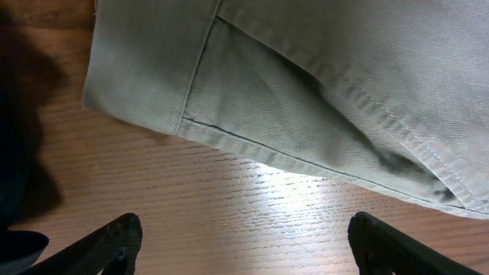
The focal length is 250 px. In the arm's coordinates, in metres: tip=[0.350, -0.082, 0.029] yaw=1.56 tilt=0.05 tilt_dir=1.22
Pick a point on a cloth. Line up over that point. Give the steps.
Cloth: pixel (331, 88)
Spot straight below the gripper: (241, 167)
Gap right in the picture ≈ 0.040 m
Gap up in the picture ≈ 0.044 m
Picture right, in the arm's axes = (cos(yaw), sin(yaw)) = (cos(1.56), sin(1.56)) = (0.011, 1.000)
Picture up, in the arm's axes = (-sin(yaw), cos(yaw)) = (-1.000, 0.011)
Move = gap right · picture right + gap up · picture up = 0.040 · (0.011, 1.000) + 0.044 · (-1.000, 0.011) = (-0.044, 0.040) m
New position = tip + move = (0.350, -0.082) + (-0.044, 0.040) = (0.306, -0.042) m
Distance to move = √((-0.044)² + 0.040²) = 0.059 m
Already lined up (within 0.02 m)? 0.059 ≥ 0.02, so no
